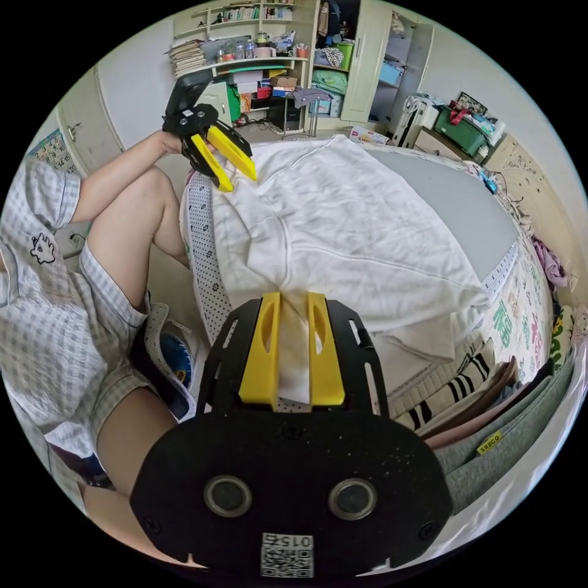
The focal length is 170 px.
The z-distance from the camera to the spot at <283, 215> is 12 in.
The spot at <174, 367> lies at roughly 28 in from the camera.
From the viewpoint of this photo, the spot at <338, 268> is 11 in away.
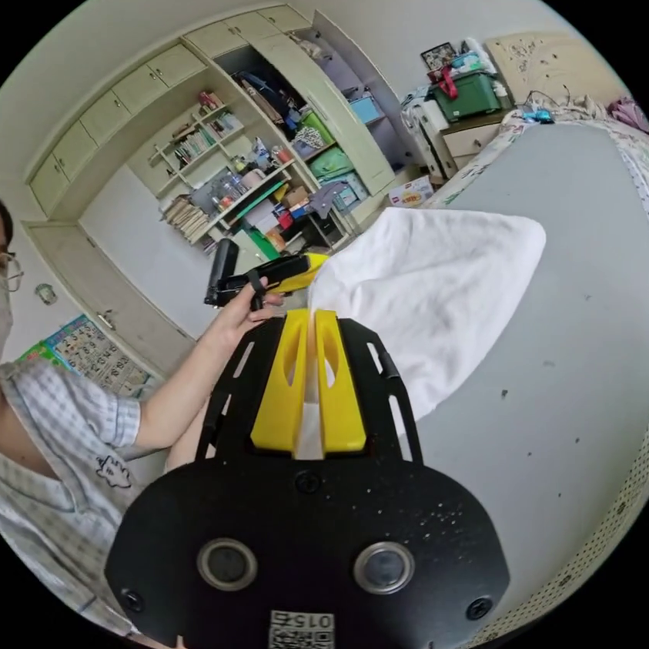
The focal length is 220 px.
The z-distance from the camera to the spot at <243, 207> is 94 in.
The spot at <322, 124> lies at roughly 84 in from the camera.
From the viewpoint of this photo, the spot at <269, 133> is 82 in away.
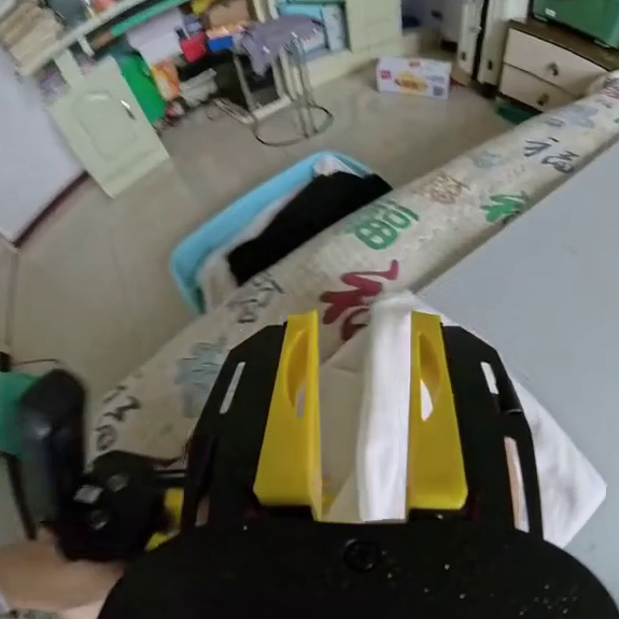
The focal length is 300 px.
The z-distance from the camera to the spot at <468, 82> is 70 in.
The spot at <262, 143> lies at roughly 76 in from the camera.
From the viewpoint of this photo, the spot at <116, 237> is 73 in away.
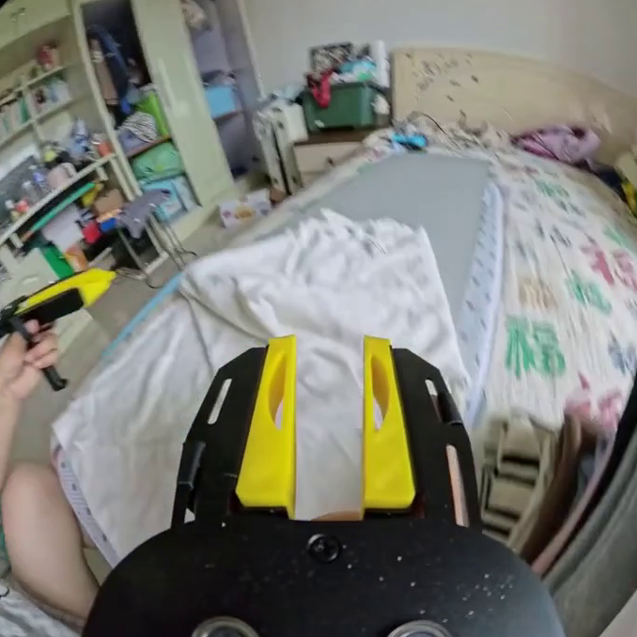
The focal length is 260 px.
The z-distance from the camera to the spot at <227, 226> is 105 in.
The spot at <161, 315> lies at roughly 24 in from the camera.
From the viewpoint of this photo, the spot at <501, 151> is 56 in away.
